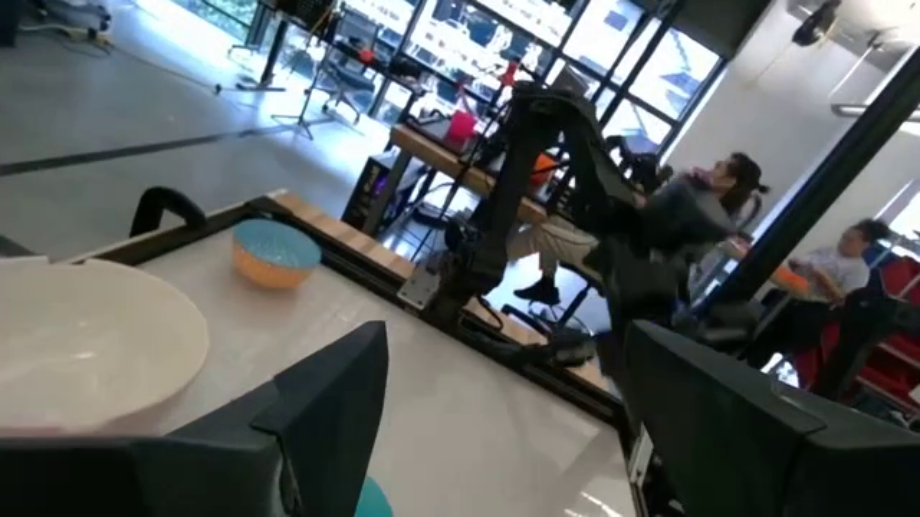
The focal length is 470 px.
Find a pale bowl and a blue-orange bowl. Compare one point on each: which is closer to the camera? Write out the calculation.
Pale bowl: pixel (86, 345), depth ≈ 37.6 cm
Blue-orange bowl: pixel (276, 252), depth ≈ 63.9 cm
Depths: 37.6 < 63.9
Closer to the camera: pale bowl
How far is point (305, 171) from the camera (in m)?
2.945
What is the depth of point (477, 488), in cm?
51.8
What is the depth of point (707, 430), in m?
0.076
